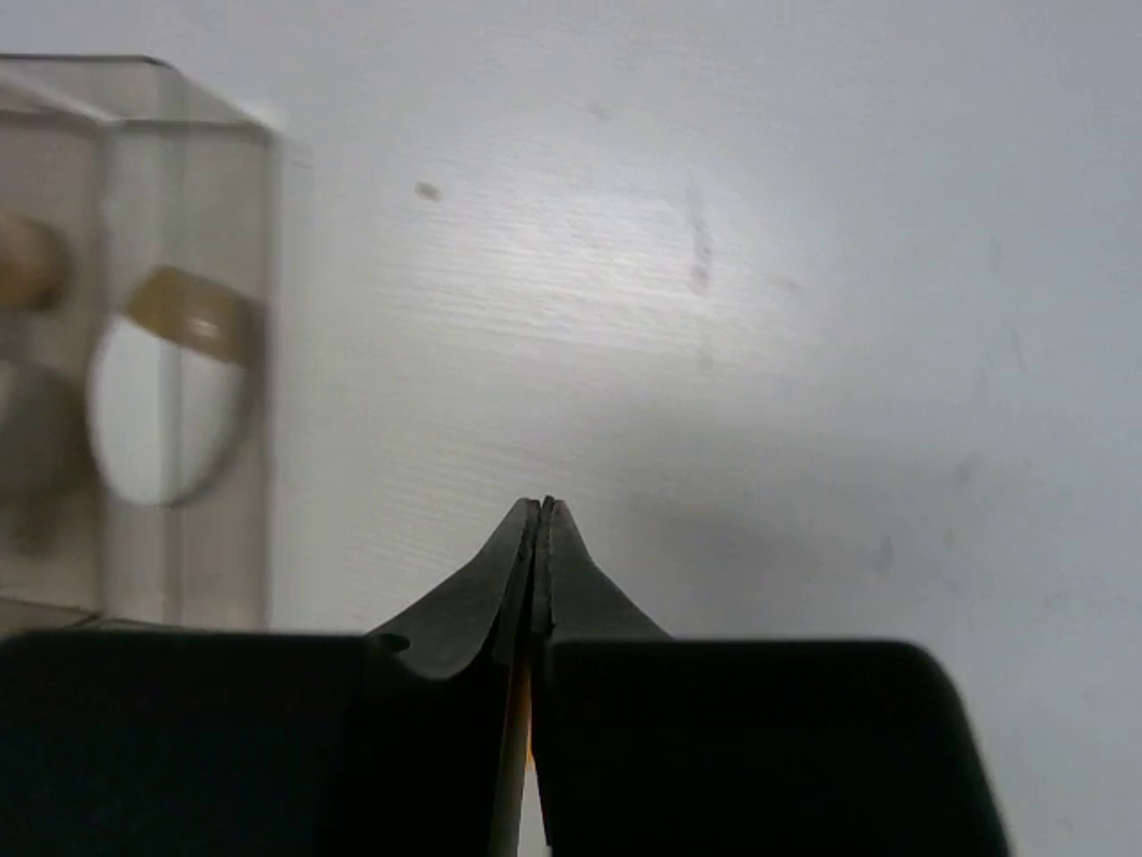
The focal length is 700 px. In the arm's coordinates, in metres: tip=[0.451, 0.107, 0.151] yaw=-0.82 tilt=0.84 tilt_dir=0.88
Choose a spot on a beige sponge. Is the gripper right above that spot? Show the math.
Beige sponge: pixel (27, 268)
Going straight down, the gripper lands at: (604, 462)
Gap right in the picture ≈ -0.233 m
Gap up in the picture ≈ 0.078 m
Picture right, in the arm's axes = (cos(yaw), sin(yaw)) = (cos(-0.82), sin(-0.82)) = (0.682, -0.731)
Picture up, in the arm's axes = (-sin(yaw), cos(yaw)) = (0.731, 0.682)
Move = gap right × picture right + gap up × picture up = -0.233 × (0.682, -0.731) + 0.078 × (0.731, 0.682) = (-0.102, 0.224) m
New position = tip + move = (0.451, 0.107) + (-0.102, 0.224) = (0.349, 0.331) m
Length of the move = √((-0.102)² + 0.224²) = 0.246 m
Lined up (within 0.02 m)? 0.246 ≥ 0.02, so no
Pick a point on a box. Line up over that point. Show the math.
Box: pixel (179, 109)
Going straight down, the gripper lands at: (604, 462)
Gap right in the picture ≈ -0.180 m
Gap up in the picture ≈ 0.146 m
Picture right, in the arm's axes = (cos(yaw), sin(yaw)) = (cos(-0.82), sin(-0.82)) = (0.682, -0.731)
Picture up, in the arm's axes = (-sin(yaw), cos(yaw)) = (0.731, 0.682)
Move = gap right × picture right + gap up × picture up = -0.180 × (0.682, -0.731) + 0.146 × (0.731, 0.682) = (-0.016, 0.231) m
New position = tip + move = (0.451, 0.107) + (-0.016, 0.231) = (0.435, 0.338) m
Length of the move = √((-0.016)² + 0.231²) = 0.232 m
Lined up before moving (within 0.02 m)? 0.232 ≥ 0.02, so no
